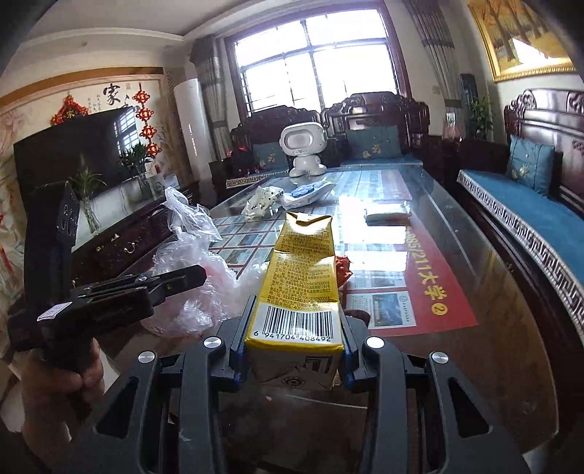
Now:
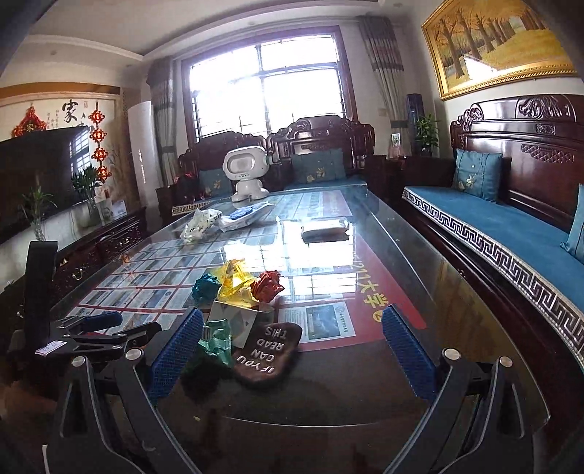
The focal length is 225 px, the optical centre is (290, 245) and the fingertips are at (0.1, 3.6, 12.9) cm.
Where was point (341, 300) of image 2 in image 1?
[404, 289]
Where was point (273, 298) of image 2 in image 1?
[343, 283]
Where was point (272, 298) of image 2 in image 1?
[342, 284]
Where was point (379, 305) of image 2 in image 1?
[438, 297]
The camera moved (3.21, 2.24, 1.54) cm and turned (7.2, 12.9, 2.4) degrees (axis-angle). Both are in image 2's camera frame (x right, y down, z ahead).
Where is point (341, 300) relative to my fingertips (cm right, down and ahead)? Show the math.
Same point in image 1: (404, 289)
Lens distortion: too large to triangulate
Depth ≈ 31.4 cm
Right of the camera ≈ 7.3 cm
Down from the camera ≈ 8.0 cm
Offset = (right, down, depth) - fingertips = (7.3, 8.0, 31.4) - (0.1, 3.6, 12.9) = (7.2, 4.4, 18.5) cm
Would closing now pinch that exact spot? no
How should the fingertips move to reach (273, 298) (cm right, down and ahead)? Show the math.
Same point in image 1: (343, 283)
Lens distortion: too large to triangulate
Depth ≈ 30.9 cm
Right of the camera = (x - centre x) × depth / focal length = (273 - 290) × 30.9 / 225 = -2.3 cm
Down from the camera = (y - centre y) × depth / focal length = (298 - 245) × 30.9 / 225 = 7.3 cm
Offset = (right, down, depth) - fingertips = (-2.3, 7.3, 30.9) - (0.1, 3.6, 12.9) = (-2.4, 3.7, 18.0) cm
Would closing now pinch that exact spot? no
